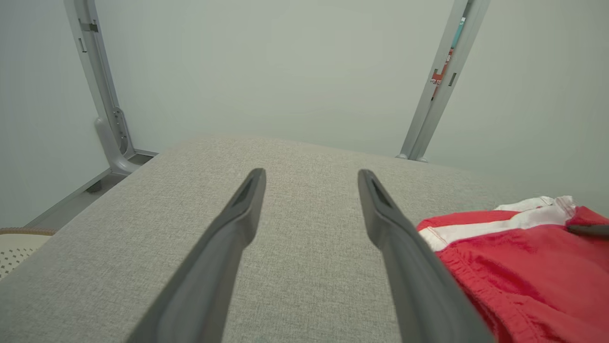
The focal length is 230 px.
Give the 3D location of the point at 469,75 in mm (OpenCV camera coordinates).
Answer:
(443, -235, 613)

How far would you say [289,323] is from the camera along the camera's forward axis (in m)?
0.178

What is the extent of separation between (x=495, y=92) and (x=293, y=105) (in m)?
0.566

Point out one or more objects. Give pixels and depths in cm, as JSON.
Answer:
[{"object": "red garment", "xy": [533, 266], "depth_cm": 19.0}]

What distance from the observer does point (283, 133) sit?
2.542 ft

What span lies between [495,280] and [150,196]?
0.365 meters

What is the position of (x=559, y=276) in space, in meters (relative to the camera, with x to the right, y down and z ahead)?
(0.212, 0.094, 0.180)

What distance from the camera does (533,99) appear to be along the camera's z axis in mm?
613

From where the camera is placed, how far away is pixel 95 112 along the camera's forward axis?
26.85 inches

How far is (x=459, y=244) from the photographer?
20.2cm

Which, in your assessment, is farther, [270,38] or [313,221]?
[270,38]

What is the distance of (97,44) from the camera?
694 mm

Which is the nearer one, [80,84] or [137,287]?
[137,287]

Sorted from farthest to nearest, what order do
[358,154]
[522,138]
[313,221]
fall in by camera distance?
[522,138] → [358,154] → [313,221]

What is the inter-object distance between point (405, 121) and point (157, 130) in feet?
2.813

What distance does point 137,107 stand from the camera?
2.652 ft

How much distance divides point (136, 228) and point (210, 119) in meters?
0.608

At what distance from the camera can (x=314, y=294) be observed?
19.7 centimetres
